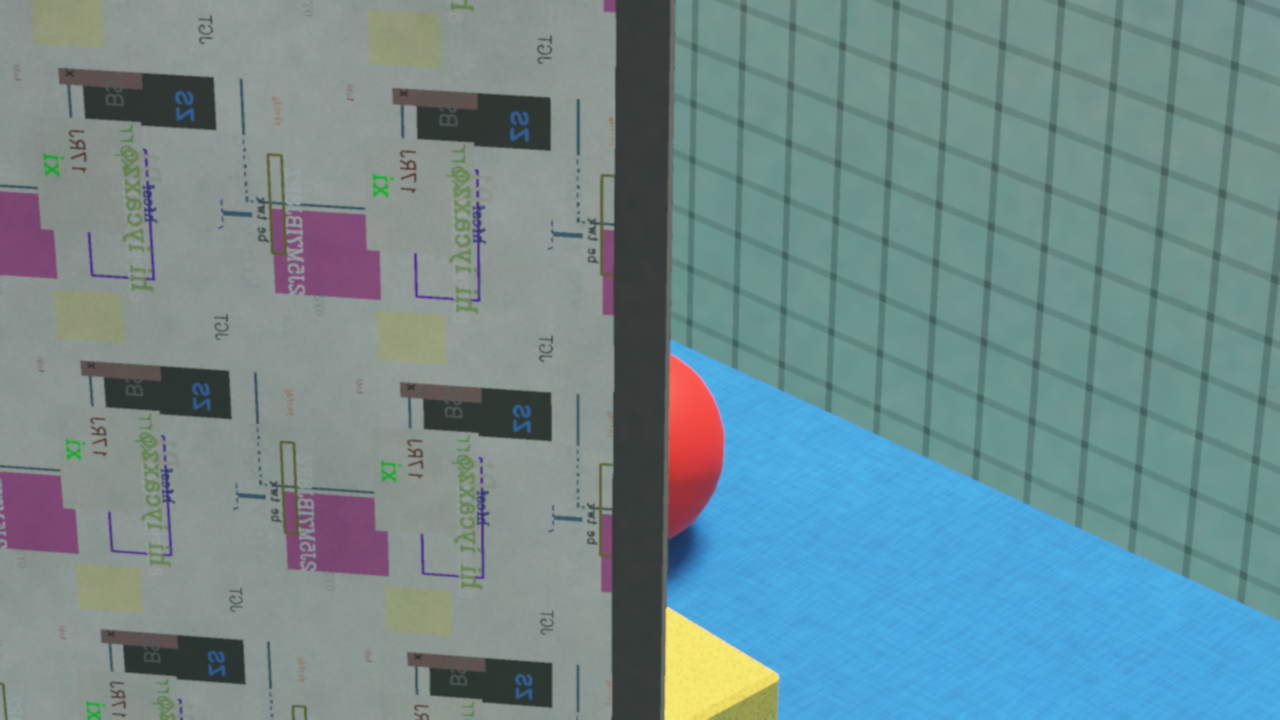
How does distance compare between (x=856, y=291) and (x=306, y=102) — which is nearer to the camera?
(x=306, y=102)

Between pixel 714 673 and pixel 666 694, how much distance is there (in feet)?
0.060

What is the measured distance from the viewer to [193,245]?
651 mm

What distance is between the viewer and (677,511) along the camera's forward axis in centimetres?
123.9

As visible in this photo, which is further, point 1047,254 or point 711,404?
point 1047,254

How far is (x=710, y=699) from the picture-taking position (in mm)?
1134

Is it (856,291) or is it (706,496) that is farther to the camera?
(856,291)

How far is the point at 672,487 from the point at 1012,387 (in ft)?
1.683

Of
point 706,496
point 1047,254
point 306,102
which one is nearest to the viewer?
point 306,102

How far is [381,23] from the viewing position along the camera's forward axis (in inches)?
24.64

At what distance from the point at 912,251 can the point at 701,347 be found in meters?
0.162

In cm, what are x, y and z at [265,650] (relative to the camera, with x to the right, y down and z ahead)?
(-6.8, 5.3, 69.2)

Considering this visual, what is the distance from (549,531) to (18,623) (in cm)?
10.2

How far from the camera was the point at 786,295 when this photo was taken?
1.800 meters

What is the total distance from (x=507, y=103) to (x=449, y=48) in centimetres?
1.3

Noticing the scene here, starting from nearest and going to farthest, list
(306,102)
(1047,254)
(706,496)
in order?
(306,102) → (706,496) → (1047,254)

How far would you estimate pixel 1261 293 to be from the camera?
159.8cm

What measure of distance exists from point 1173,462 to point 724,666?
56.2 centimetres

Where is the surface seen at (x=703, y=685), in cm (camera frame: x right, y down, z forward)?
(1.9, 9.8, 114.0)

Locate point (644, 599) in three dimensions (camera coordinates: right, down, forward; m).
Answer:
(0.001, 0.043, 0.677)

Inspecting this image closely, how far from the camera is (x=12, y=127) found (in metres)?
0.644

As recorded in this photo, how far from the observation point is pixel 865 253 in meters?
1.752

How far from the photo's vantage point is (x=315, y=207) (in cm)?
64.5
